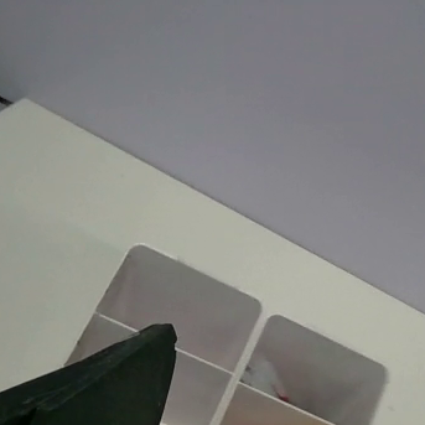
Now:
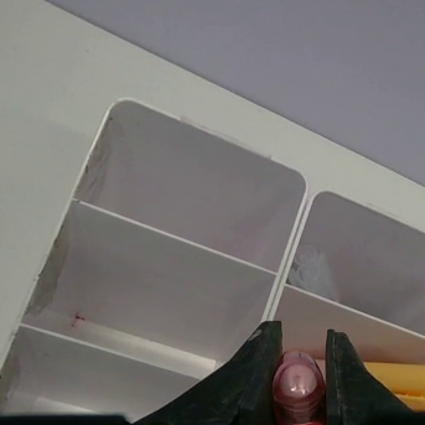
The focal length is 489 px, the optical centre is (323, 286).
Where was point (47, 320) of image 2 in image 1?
hidden
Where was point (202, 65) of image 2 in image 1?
[211, 188]
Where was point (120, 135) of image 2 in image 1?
[134, 266]
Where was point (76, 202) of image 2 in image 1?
[96, 314]
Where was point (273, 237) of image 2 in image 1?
[238, 343]
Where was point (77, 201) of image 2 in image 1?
[97, 313]
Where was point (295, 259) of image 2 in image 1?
[249, 363]
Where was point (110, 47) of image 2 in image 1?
[141, 172]
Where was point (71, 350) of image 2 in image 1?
hidden
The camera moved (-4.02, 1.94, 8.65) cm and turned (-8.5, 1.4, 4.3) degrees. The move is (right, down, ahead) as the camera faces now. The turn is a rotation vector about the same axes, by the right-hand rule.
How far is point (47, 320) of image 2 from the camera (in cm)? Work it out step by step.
Match in image 1: hidden, so can't triangulate
Estimated depth ≈ 22.6 cm
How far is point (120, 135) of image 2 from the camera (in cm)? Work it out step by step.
Match in image 1: (134, 266)
Lens distortion: small
Corrected for the turn = (134, 266) rotated by (8.5, -1.4, -4.3) degrees = (113, 207)
Shift in y = 207 − 135 = 72 px
Pixels from centre = 207 − 286 = -79 px
Depth = (focal length × move down − pixels from centre × move ahead) / shift = (489 × 1.94 − (-79) × 8.65) / 72 = (948.66 − (-683.35)) / 72 = 1632.01 / 72 = 22.7 cm
